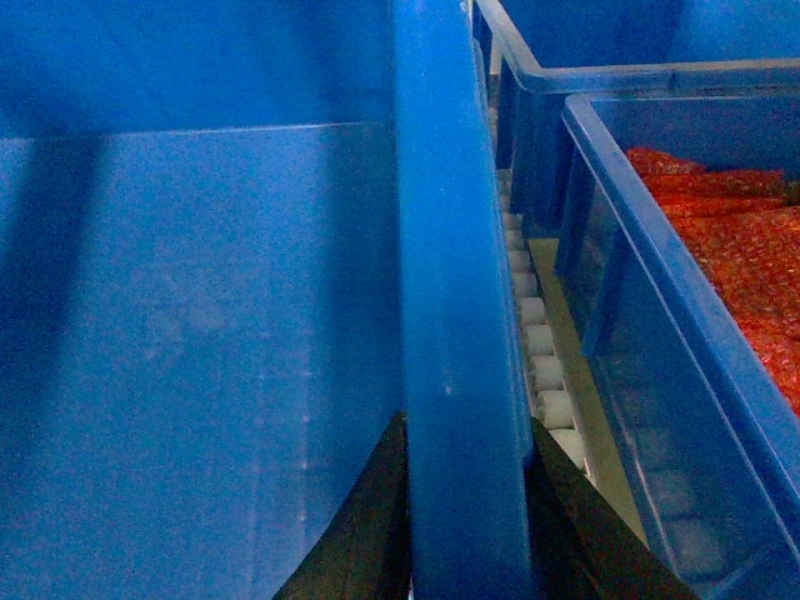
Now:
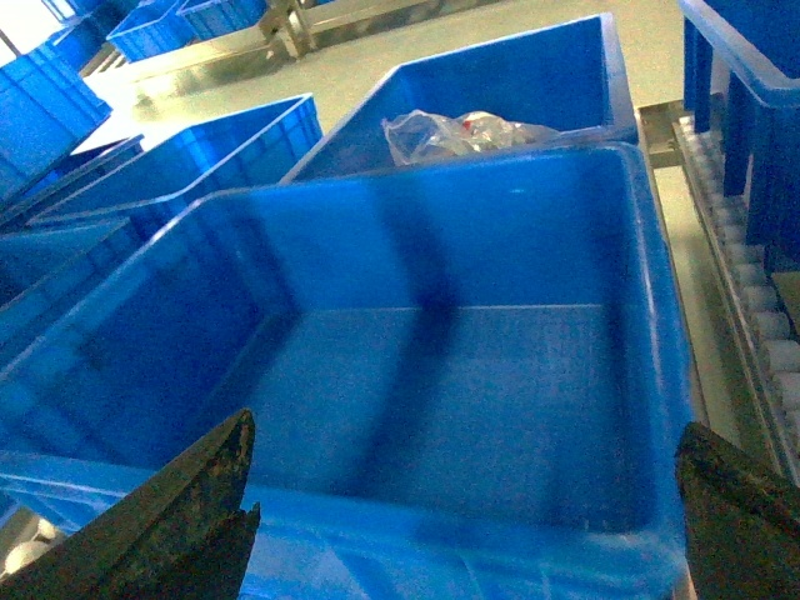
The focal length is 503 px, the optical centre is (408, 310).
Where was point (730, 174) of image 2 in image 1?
[501, 149]
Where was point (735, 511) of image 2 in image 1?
on the gripper
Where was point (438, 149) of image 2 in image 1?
hidden
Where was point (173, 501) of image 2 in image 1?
on the gripper
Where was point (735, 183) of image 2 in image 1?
[504, 157]
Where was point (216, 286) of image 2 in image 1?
out of view
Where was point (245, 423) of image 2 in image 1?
on the gripper
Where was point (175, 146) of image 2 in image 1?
out of view
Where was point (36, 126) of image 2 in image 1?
out of view
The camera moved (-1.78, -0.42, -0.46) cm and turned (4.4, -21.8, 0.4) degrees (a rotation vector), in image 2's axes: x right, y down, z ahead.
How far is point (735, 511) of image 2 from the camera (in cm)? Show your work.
Same point in image 1: it moves with the camera, so can't triangulate
Depth by eye ≈ 8.1 cm
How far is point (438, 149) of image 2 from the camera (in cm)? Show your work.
Same point in image 1: hidden, so can't triangulate
Depth by eye ≈ 64.2 cm
